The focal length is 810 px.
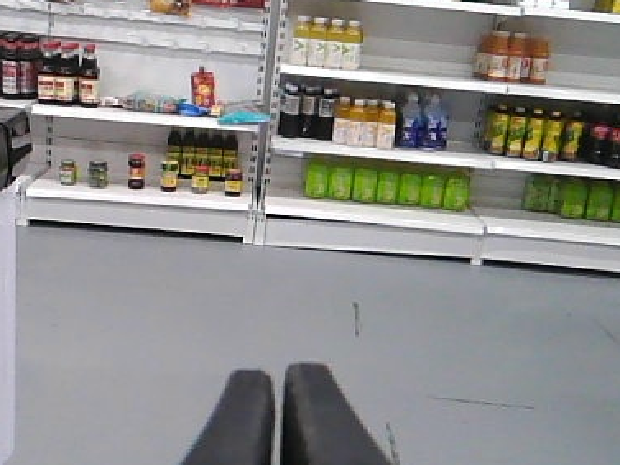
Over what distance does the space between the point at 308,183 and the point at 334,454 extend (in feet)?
10.551

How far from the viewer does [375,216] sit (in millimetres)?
3225

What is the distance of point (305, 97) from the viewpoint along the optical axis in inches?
125.02

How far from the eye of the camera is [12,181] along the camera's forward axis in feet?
3.306

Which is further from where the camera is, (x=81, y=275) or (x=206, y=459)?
(x=81, y=275)

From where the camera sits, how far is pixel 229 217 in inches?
123.52

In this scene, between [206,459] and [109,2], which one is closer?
[206,459]

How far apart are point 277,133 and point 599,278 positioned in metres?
1.375

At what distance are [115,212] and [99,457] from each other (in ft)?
5.074

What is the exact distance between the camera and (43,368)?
203.6 centimetres

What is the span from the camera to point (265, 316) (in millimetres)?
2509

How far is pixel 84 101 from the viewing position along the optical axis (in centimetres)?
309.1

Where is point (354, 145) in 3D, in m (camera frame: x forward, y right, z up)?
(3.157, 0.173, 0.339)

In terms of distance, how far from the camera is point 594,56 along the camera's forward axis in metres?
3.376

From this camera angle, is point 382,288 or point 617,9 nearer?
point 382,288

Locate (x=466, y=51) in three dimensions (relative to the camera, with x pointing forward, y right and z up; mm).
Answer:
(3352, 640, 742)

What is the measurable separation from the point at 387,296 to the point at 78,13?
5.528 ft

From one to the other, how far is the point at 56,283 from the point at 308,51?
4.131ft

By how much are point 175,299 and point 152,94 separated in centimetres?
116.7

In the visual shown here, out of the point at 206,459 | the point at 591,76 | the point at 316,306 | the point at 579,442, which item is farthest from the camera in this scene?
the point at 591,76

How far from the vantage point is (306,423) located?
0.343 ft

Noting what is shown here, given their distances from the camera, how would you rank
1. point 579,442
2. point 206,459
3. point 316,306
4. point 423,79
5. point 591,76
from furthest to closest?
point 591,76 > point 423,79 > point 316,306 > point 579,442 > point 206,459

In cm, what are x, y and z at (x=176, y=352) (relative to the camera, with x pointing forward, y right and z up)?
(220.1, -36.1, -32.7)
